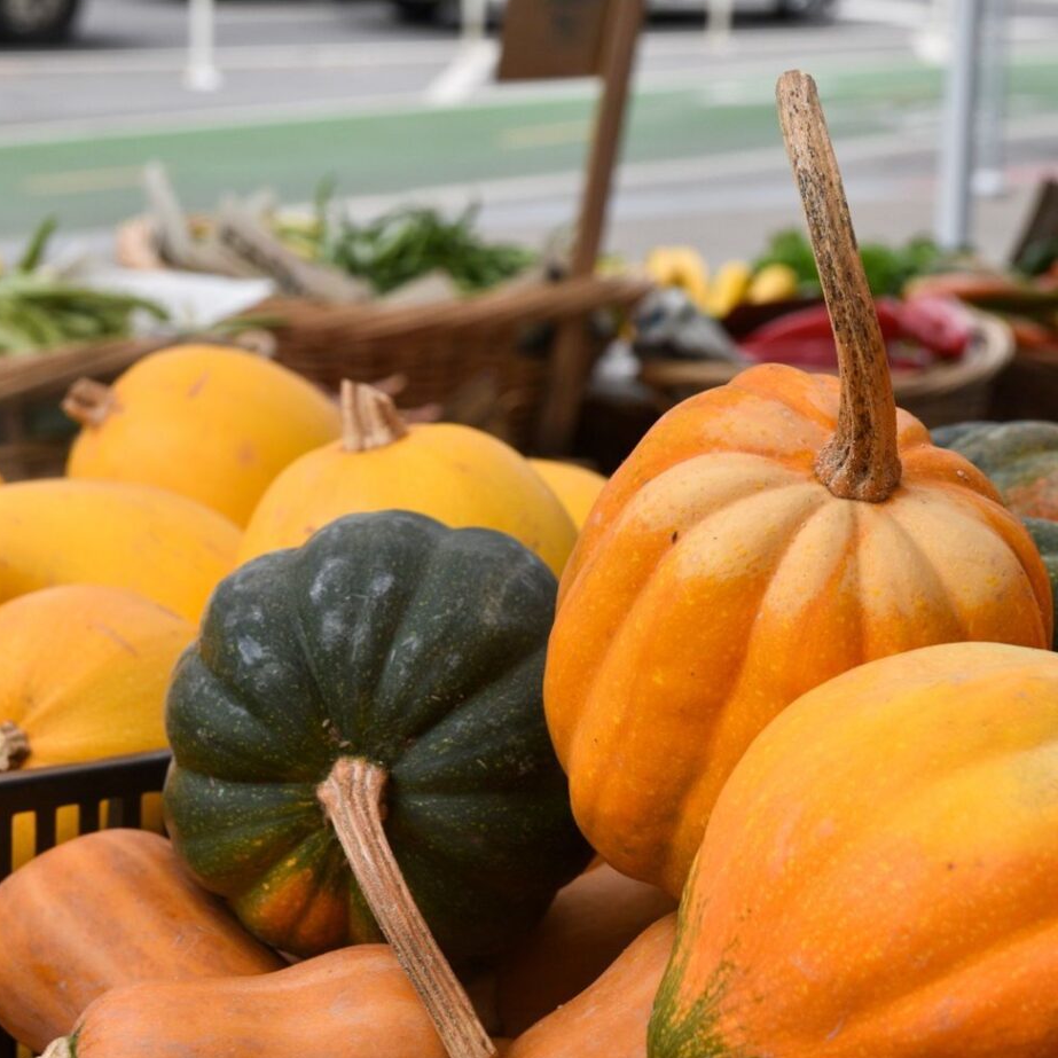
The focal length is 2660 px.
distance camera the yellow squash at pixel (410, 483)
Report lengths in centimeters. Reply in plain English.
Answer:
The yellow squash at pixel (410, 483) sits 95.8 cm from the camera.
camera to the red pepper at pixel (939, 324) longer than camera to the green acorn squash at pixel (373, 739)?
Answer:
yes
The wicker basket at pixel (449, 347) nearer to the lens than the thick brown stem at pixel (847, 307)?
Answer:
no
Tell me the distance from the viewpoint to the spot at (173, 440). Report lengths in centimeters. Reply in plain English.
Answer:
In this image, the depth of the spot at (173, 440) is roughly 114.6 cm.
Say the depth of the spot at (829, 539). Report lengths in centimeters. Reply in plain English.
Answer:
The range from the camera to the spot at (829, 539) is 70.4 cm.
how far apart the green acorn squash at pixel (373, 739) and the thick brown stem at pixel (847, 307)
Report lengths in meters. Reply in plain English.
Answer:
Measured point to point, the green acorn squash at pixel (373, 739) and the thick brown stem at pixel (847, 307) are 0.192 m apart.
